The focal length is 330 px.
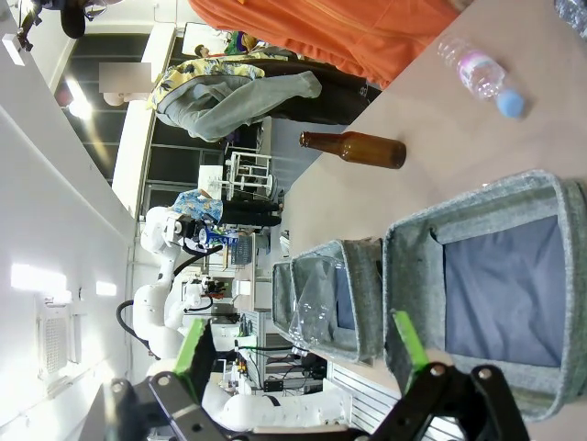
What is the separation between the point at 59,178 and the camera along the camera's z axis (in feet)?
8.194

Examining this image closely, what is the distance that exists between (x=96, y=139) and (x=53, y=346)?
14.016ft

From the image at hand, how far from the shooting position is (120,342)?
14.777 ft

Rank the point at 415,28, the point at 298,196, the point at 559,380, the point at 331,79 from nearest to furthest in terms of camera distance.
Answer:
the point at 559,380 → the point at 415,28 → the point at 298,196 → the point at 331,79

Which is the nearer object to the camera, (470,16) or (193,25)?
(470,16)

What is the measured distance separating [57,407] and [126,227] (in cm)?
342.7

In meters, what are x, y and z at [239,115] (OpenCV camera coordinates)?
(-0.197, -0.404, 1.145)

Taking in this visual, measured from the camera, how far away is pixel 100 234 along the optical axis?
3.784 m

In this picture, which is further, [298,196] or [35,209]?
[35,209]

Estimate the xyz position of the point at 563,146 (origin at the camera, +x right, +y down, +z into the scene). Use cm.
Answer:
(29.1, -8.6, 26.3)

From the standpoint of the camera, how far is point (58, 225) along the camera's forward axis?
100.63 inches

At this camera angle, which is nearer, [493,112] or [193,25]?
[493,112]

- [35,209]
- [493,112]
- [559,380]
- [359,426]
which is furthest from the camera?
[35,209]

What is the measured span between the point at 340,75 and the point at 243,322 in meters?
2.087

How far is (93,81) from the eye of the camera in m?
5.452

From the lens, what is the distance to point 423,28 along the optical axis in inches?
18.34

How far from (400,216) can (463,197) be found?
25.1 cm

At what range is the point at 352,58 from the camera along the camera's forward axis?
62.5cm

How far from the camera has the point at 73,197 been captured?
114.15 inches

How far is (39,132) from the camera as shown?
1.958m

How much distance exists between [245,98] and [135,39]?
696.0cm

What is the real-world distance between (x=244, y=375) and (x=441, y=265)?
101.10 inches

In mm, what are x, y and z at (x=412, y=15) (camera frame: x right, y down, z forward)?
(196, -349, 443)
